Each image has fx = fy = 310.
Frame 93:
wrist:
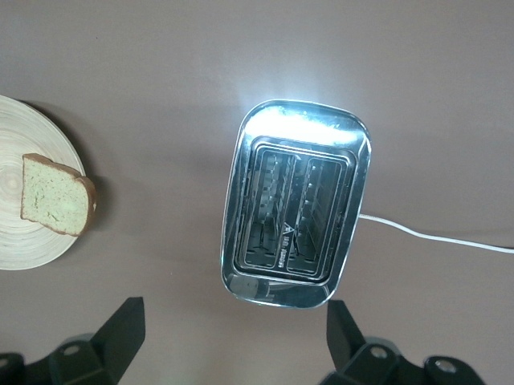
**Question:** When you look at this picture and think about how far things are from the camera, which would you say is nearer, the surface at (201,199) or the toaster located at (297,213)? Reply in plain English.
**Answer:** Of the surface at (201,199) and the toaster located at (297,213), nearest the camera position is the toaster located at (297,213).

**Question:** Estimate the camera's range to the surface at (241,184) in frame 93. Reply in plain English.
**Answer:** Looking through the camera, the surface at (241,184) in frame 93 is about 35.4 cm away.

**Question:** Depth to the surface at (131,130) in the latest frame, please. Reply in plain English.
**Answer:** The estimated depth of the surface at (131,130) in the latest frame from the camera is 52.6 cm.

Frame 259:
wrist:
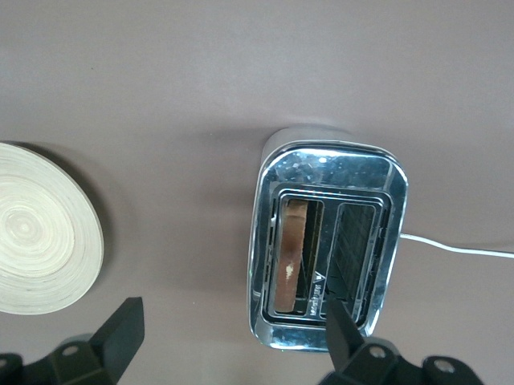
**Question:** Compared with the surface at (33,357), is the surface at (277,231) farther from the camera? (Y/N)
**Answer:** N

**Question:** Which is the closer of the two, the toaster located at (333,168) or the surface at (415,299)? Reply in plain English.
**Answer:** Of the toaster located at (333,168) and the surface at (415,299), the lower depth value goes to the toaster located at (333,168).

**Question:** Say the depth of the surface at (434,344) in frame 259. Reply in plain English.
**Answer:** The z-distance from the camera to the surface at (434,344) in frame 259 is 57.5 cm.

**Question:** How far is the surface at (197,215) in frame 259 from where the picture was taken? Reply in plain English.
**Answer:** The surface at (197,215) in frame 259 appears at a camera distance of 51.8 cm.

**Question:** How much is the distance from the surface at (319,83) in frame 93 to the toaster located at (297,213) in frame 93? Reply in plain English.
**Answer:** The toaster located at (297,213) in frame 93 lies at a distance from the surface at (319,83) in frame 93 of about 24.9 cm.

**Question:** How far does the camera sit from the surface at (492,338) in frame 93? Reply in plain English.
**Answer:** The surface at (492,338) in frame 93 sits 59.6 cm from the camera.

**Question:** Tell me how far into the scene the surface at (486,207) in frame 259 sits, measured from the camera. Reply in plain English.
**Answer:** As far as I can tell, the surface at (486,207) in frame 259 is 49.7 cm from the camera.

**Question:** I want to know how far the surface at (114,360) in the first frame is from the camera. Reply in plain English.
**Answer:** Relative to the camera, the surface at (114,360) in the first frame sits at a depth of 12.1 cm.

